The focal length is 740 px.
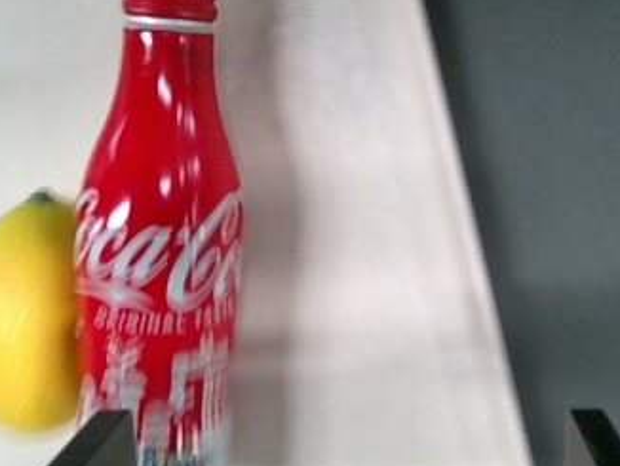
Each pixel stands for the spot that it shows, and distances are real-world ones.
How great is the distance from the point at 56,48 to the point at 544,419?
0.741ft

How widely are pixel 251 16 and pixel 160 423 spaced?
139mm

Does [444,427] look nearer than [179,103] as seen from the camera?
No

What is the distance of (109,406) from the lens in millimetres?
243

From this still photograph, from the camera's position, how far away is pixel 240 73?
263mm

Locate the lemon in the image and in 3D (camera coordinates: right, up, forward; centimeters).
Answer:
(16,314), at (-9.5, -2.6, 25.4)

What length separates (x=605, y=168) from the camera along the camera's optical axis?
233 mm

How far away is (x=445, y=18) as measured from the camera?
0.238 metres

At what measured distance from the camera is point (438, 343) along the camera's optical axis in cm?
26.3

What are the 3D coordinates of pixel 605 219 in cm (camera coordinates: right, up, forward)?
(9.9, 0.4, 23.7)

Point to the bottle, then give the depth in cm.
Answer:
[160, 324], 23.5 cm

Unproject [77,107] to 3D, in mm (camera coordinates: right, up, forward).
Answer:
(-87, 48, 284)

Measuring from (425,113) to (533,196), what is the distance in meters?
0.047

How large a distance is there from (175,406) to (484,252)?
0.372 feet

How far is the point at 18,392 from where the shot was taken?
25.9 cm

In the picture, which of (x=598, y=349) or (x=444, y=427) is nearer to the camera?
(x=598, y=349)

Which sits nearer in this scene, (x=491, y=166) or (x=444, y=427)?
(x=491, y=166)

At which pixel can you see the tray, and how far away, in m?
(400, 343), 0.267 m

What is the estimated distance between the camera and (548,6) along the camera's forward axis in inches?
8.96

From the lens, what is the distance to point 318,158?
26.1 cm
